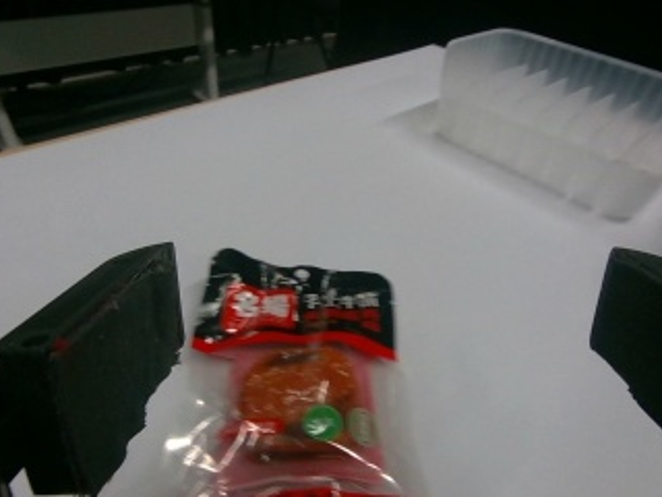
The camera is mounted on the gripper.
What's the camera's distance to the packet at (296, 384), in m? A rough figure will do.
Approximately 0.21 metres

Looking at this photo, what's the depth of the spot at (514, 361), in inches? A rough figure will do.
Approximately 10 inches

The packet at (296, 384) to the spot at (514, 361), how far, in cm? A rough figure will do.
Approximately 13 centimetres

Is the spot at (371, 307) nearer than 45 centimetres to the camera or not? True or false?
True

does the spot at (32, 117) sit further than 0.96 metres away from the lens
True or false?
True

